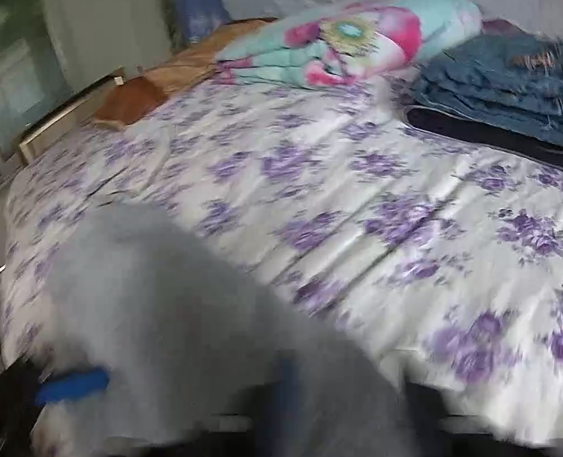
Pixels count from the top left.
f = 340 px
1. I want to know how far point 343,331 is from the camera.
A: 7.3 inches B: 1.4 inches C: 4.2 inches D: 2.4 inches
A
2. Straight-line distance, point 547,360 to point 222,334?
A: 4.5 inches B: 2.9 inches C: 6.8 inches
C
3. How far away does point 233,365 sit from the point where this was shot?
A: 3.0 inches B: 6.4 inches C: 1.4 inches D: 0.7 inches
B
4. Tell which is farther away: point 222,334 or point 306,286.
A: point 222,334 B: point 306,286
B
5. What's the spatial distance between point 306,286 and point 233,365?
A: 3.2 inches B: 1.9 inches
A
